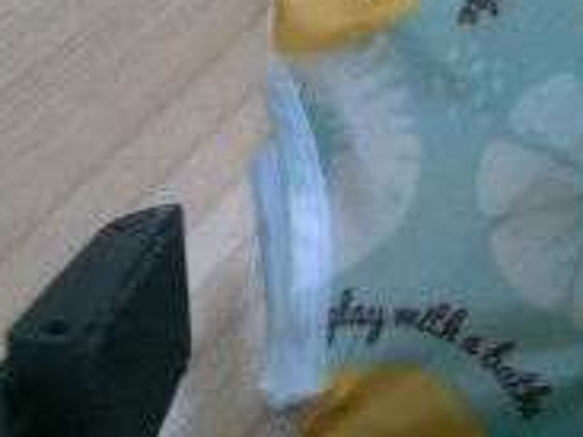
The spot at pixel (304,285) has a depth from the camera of 98 millimeters.
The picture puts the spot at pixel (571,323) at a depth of 96 millimeters.
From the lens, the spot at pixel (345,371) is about 95 millimeters away.
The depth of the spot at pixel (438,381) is 108 millimeters.
